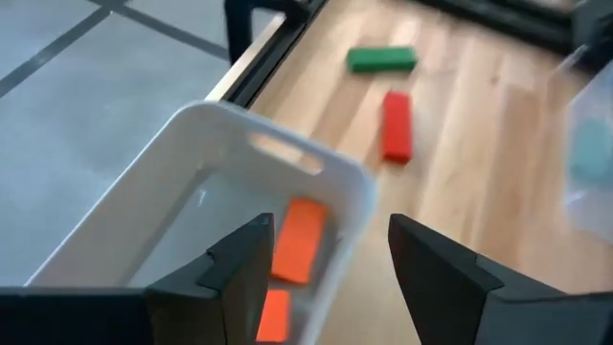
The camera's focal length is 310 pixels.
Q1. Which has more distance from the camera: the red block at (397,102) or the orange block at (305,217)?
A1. The red block is further.

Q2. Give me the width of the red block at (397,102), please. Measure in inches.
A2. Close to 1.1in.

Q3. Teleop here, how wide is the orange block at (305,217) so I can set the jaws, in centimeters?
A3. About 3.0cm.

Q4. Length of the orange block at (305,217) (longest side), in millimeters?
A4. That's around 62mm.

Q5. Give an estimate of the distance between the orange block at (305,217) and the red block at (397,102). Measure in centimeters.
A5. I'd say 15.7cm.

